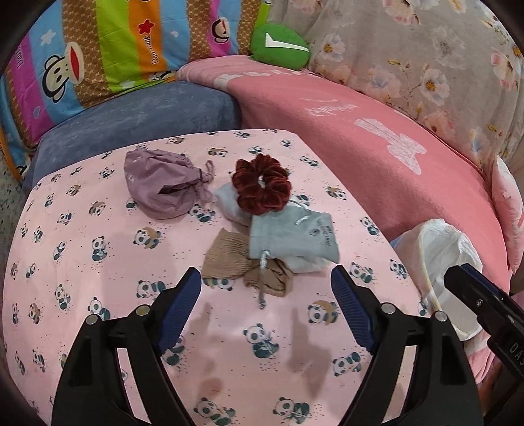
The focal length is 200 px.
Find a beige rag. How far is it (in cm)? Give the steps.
Pixel: (275, 278)
Edges: (251, 269), (291, 283)
Size in the image = sqrt((291 - 251)^2 + (283 - 269)^2) = 42 px
True size ≈ 4.2 cm
Depth = focal length * true size / size in the image = 200 * 4.2 / 42 = 20.0 cm
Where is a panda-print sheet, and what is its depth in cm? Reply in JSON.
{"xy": [288, 363], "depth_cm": 15.1}
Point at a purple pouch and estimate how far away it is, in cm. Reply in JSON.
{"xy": [166, 185], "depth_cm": 19.7}
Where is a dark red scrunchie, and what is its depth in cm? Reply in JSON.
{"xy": [257, 200], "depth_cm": 19.8}
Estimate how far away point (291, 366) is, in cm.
14.8
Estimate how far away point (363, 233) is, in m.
0.270
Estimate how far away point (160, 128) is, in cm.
46.5
